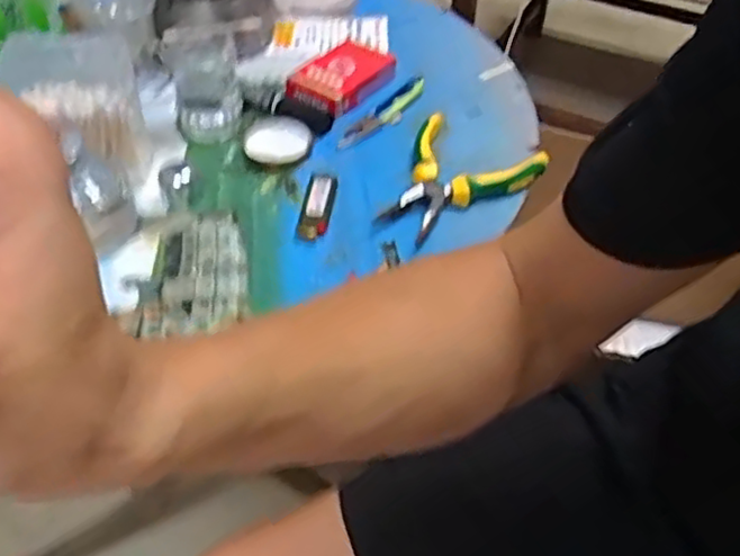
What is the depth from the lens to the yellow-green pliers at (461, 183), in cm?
56.3
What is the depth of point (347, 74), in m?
0.646
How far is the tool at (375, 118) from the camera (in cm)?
63.3
